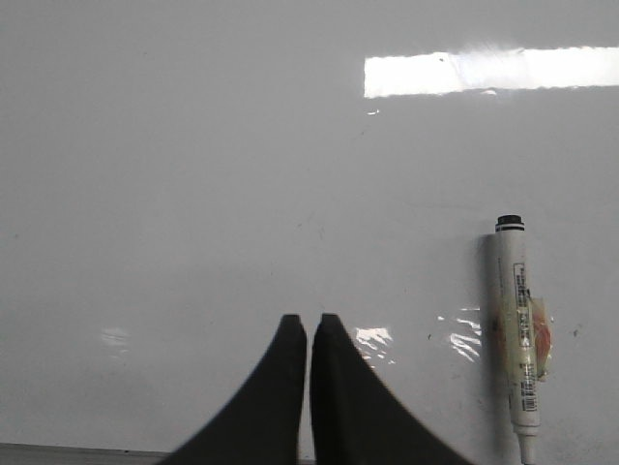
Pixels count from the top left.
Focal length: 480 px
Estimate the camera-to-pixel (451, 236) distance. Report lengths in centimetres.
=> Around 29.2 centimeters
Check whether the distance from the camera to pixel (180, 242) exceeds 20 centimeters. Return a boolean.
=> True
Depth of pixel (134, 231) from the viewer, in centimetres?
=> Around 30.2 centimeters
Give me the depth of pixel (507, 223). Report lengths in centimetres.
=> Around 27.6 centimeters
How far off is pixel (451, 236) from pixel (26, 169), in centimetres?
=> Around 27.6 centimeters
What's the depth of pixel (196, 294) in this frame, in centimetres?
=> Around 29.3 centimeters
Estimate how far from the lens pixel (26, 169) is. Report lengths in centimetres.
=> Around 31.5 centimeters
